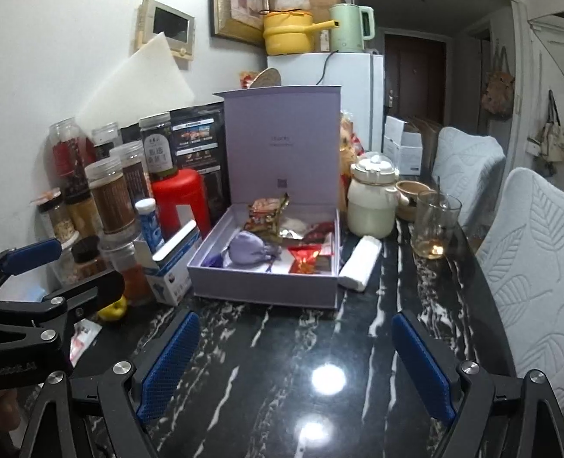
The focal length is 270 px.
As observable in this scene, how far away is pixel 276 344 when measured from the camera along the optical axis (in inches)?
12.41

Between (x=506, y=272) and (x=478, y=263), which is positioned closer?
(x=506, y=272)

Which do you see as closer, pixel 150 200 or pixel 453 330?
pixel 453 330

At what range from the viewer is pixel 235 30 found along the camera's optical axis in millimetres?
795

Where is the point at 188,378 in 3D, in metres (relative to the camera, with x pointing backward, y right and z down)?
(-0.271, -0.116, 0.180)

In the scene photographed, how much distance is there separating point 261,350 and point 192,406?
115 millimetres

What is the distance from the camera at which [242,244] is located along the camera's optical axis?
1.423ft

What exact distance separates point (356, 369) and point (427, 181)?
0.762m

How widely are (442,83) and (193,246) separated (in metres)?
4.018

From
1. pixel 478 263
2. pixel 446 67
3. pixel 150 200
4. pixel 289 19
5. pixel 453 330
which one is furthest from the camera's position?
pixel 446 67

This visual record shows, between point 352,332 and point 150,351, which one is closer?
point 150,351

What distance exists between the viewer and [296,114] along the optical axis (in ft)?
1.507

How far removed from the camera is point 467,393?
57 mm

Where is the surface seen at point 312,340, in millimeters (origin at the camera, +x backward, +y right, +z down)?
(-318, 38, 143)

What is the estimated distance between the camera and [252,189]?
1.774ft

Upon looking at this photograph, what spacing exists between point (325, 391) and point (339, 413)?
0.108 ft

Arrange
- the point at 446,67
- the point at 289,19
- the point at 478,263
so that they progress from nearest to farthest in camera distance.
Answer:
the point at 478,263 → the point at 289,19 → the point at 446,67

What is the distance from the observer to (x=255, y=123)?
48.1cm

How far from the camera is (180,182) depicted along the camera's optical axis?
433 mm

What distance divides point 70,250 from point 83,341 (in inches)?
6.16

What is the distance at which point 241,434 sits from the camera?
210 mm

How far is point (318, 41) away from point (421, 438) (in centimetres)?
141.9

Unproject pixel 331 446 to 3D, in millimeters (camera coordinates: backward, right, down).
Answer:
(-193, 46, 213)
